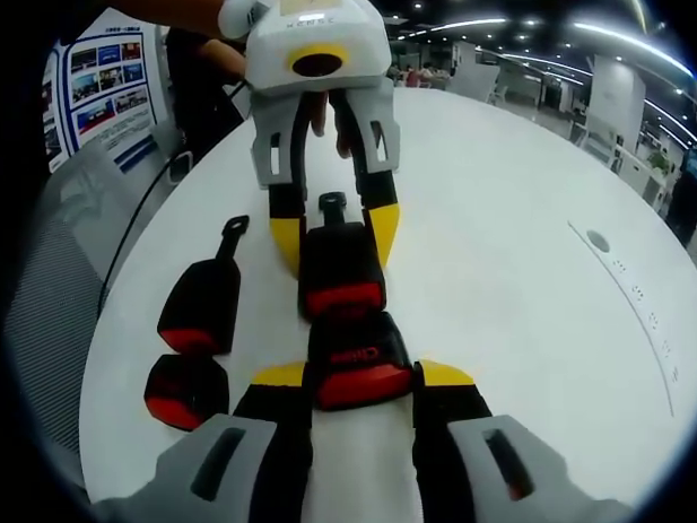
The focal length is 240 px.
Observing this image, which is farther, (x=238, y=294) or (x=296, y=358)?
(x=238, y=294)

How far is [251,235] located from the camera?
0.225m

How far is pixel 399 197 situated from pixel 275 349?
0.637 ft

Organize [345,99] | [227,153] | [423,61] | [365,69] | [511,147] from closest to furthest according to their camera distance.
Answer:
1. [365,69]
2. [345,99]
3. [511,147]
4. [227,153]
5. [423,61]

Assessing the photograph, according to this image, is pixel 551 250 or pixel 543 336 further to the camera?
pixel 551 250

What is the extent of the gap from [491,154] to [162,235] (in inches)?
21.43

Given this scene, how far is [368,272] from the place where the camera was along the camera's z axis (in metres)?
0.139

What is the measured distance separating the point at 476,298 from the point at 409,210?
11.4 centimetres

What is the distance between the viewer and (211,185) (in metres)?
0.339

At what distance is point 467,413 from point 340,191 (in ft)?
0.815

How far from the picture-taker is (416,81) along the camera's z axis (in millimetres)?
3970

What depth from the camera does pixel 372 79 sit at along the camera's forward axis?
0.111 m

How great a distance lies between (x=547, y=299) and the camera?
137 millimetres

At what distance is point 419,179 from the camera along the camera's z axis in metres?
0.275

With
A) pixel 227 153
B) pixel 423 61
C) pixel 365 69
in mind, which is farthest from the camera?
pixel 423 61

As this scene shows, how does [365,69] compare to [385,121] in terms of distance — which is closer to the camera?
[365,69]

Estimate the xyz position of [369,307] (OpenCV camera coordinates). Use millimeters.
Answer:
(12, 27, 136)

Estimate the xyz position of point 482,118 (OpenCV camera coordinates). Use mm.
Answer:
(433, -467, 581)

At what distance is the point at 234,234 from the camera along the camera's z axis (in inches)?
8.63

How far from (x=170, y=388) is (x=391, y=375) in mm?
120

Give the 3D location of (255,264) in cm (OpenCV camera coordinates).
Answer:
(-8.0, 0.3, 19.5)

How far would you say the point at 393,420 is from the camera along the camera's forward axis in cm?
10.3

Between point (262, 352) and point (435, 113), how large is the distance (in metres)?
0.738
